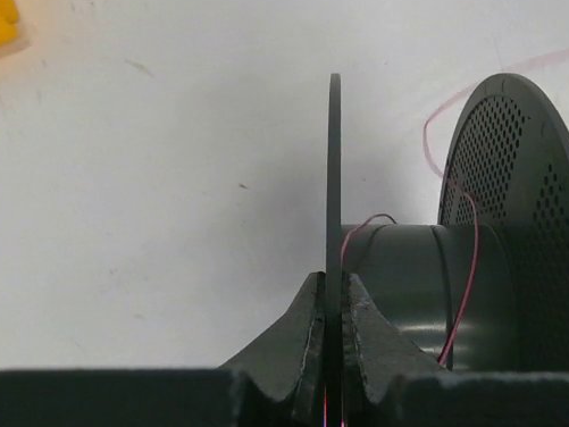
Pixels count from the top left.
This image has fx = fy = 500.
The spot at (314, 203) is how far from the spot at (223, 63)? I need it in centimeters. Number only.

12.3

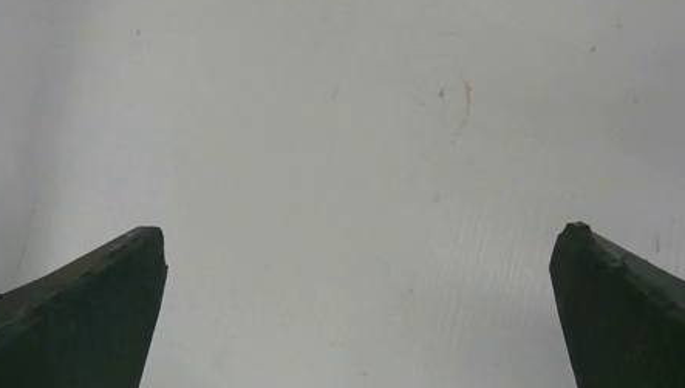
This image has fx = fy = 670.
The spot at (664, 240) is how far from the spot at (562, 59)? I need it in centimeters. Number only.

10.5

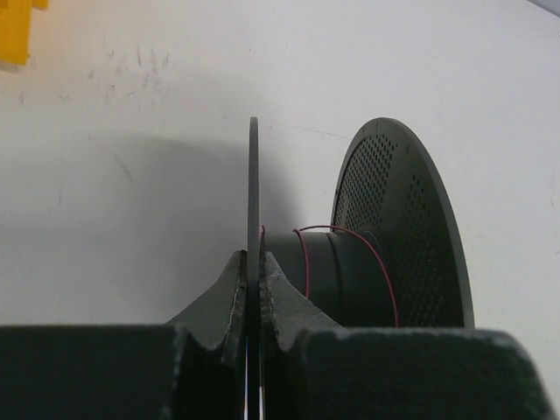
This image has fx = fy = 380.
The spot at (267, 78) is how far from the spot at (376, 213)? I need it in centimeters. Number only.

19.2

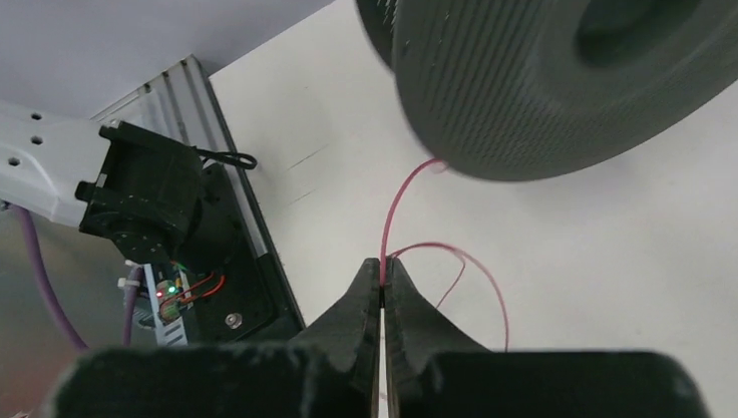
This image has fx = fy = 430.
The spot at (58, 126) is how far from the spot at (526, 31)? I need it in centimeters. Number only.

30.6

